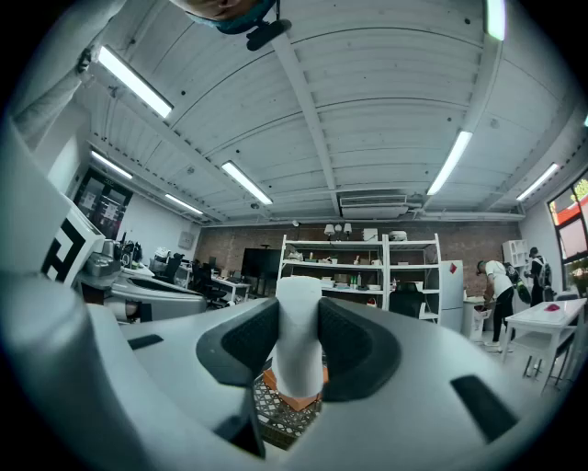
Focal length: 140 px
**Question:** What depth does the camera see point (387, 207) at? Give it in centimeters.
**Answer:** 234.3cm

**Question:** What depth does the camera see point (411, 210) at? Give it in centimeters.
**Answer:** 227.7cm

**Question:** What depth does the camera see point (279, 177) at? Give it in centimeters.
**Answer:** 243.4cm

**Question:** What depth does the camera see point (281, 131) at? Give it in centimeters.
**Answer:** 154.1cm

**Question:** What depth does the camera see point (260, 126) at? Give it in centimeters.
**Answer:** 147.3cm

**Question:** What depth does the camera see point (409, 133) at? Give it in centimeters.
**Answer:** 121.3cm

